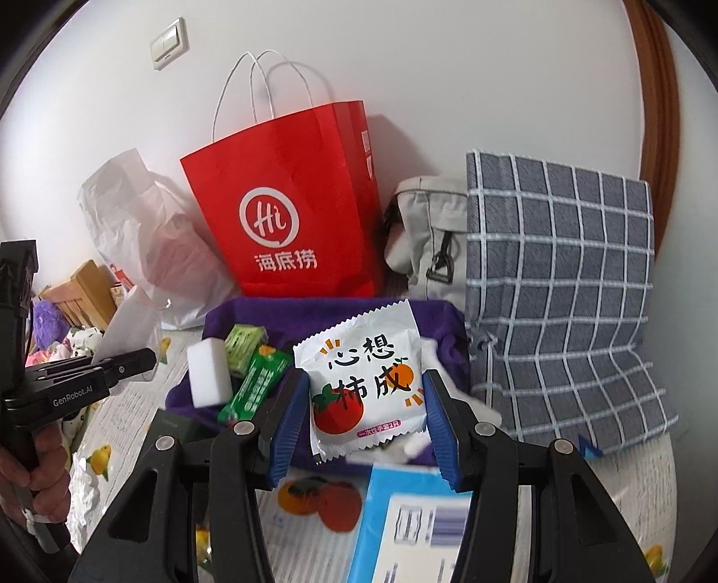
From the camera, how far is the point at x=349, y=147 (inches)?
10.5 in
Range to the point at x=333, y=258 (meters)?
0.343 m
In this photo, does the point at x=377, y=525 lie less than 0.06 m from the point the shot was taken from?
no
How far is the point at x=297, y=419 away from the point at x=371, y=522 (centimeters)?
12.8 cm
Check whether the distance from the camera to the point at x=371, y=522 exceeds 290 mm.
no
